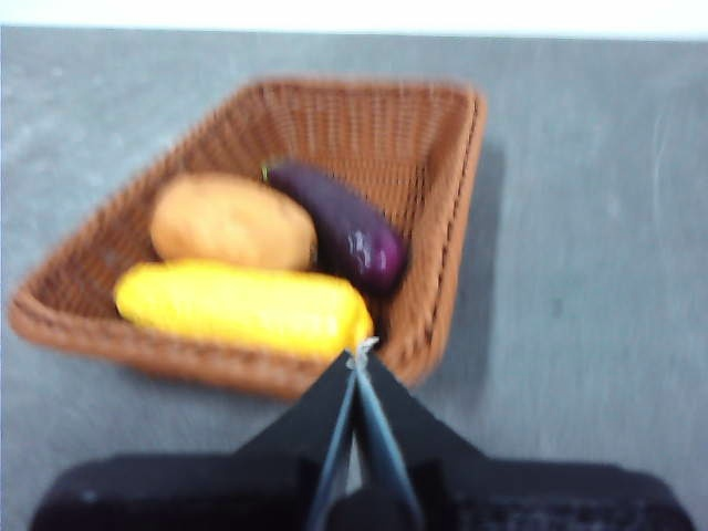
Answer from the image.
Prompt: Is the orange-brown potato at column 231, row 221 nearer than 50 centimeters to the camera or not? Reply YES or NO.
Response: YES

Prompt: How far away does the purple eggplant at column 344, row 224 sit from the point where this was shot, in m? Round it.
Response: 0.27 meters

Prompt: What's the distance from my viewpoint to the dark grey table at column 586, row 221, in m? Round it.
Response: 0.34 meters

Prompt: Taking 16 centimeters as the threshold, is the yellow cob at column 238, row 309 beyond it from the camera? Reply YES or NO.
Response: YES

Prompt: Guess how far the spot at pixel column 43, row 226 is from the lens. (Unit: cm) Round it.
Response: 37 centimeters

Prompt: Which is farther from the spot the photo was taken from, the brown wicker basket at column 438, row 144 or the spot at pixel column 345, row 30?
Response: the spot at pixel column 345, row 30

